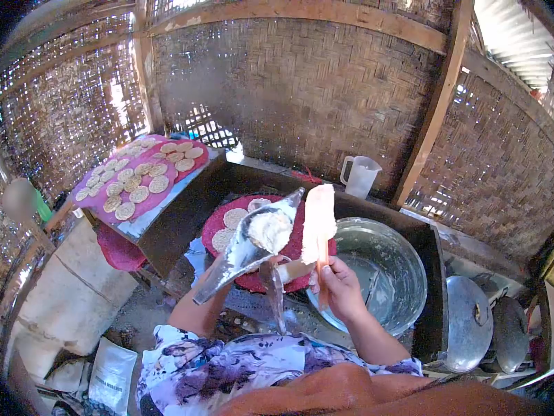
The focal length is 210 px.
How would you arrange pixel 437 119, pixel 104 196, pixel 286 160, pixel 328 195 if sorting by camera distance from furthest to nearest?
pixel 286 160 > pixel 104 196 > pixel 437 119 > pixel 328 195

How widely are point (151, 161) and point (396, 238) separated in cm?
100.3

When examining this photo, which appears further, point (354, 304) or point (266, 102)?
point (266, 102)

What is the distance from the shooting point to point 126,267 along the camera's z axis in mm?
733

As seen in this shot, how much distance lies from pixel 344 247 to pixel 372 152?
1.341 feet

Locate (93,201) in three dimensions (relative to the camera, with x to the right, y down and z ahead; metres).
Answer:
(-0.717, -0.025, 0.594)

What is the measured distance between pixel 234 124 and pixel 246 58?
349 mm

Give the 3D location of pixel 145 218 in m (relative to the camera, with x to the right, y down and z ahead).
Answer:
(-0.412, 0.034, 0.575)

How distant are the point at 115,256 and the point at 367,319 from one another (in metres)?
0.96

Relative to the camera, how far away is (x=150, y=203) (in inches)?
24.46

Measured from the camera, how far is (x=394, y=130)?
69.0 cm

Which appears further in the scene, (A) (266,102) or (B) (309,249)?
(A) (266,102)

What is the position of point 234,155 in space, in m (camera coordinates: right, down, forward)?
(-0.229, -0.278, 1.103)

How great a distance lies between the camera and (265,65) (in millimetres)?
727

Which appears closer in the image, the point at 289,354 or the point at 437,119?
the point at 289,354

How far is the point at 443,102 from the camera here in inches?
17.96

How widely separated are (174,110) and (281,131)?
0.74 meters

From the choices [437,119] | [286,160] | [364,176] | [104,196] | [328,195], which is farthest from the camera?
[286,160]

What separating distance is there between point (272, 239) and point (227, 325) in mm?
462

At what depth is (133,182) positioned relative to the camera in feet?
2.21

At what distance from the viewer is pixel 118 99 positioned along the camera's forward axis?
0.88 metres

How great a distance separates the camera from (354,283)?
0.30 metres

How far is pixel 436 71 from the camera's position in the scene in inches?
17.81
